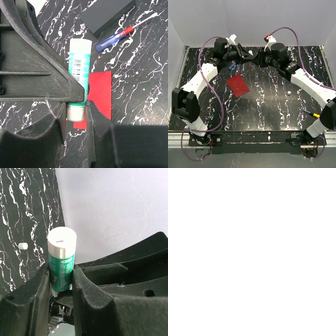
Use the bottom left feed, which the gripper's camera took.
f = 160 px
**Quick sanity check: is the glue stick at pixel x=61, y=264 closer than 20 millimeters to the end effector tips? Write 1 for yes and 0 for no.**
0

